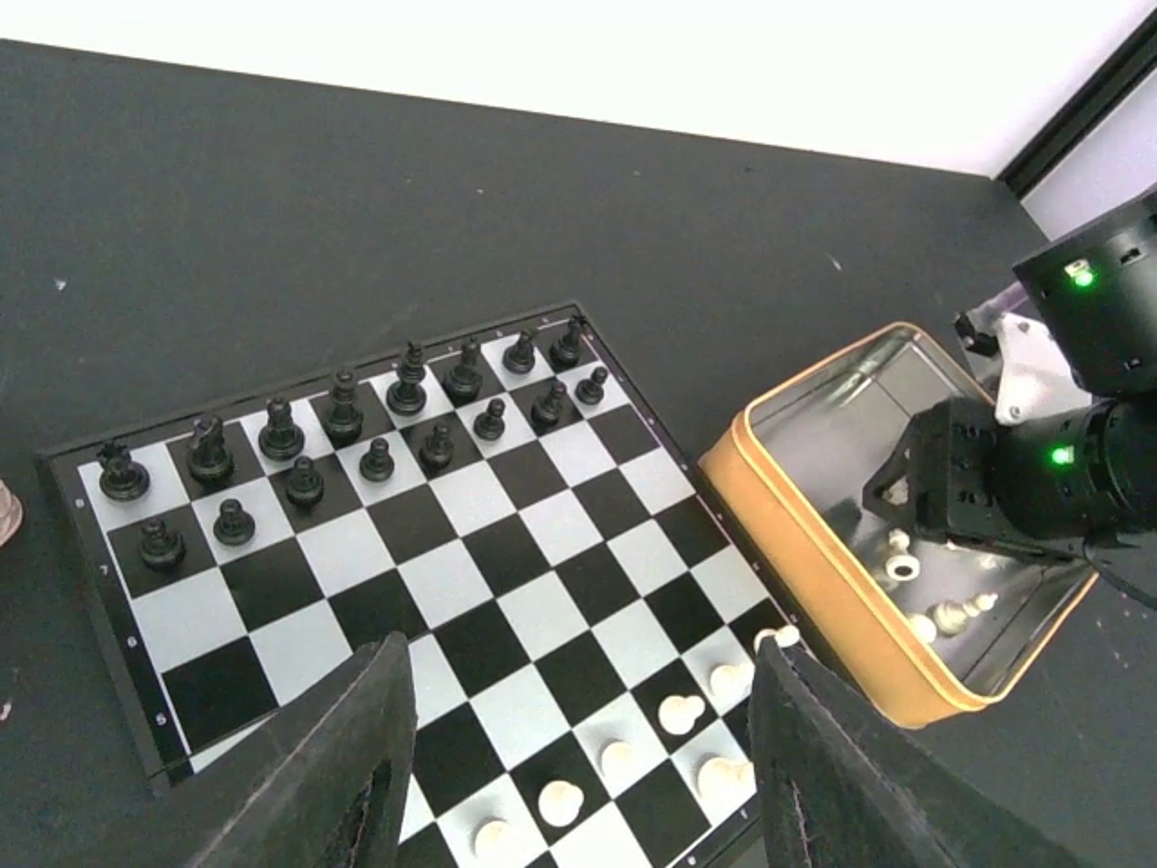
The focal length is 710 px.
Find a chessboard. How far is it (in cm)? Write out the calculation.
Position in the image: (476, 492)
Edge pixels: (132, 730), (748, 546)
Span in the image = √((748 − 132)² + (730 − 546)²) = 643 px
Real span ≈ 27.8 cm
Distance from the camera = focal length × real span ÷ span in the image = 710 × 27.8 ÷ 643 = 30.7 cm
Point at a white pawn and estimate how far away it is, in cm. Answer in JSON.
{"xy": [561, 800], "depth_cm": 27.2}
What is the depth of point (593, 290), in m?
0.460
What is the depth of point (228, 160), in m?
0.426
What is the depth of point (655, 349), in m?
0.448
